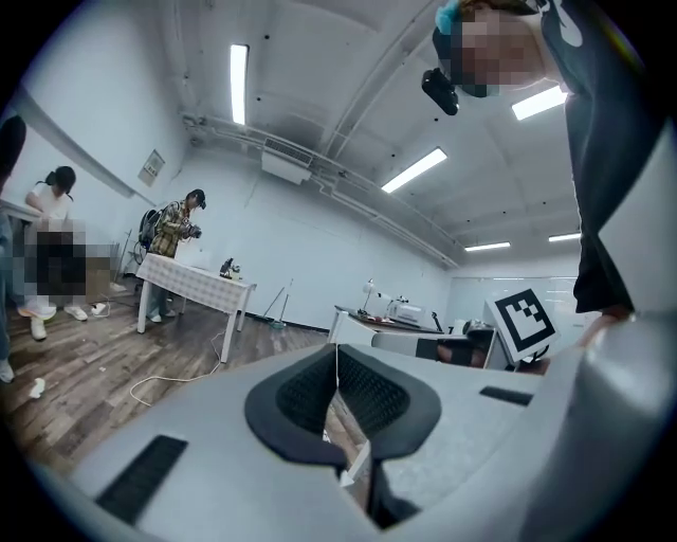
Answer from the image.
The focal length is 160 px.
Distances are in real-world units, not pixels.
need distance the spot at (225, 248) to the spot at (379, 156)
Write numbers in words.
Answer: Three hundred fifty-five centimetres
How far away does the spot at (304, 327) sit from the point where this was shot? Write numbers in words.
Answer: Three hundred twenty-three centimetres
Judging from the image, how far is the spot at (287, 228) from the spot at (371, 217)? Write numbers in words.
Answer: One hundred ninety-one centimetres
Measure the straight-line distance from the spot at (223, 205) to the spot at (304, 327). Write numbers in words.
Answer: Three hundred two centimetres
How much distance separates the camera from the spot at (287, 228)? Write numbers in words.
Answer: Three hundred nineteen centimetres
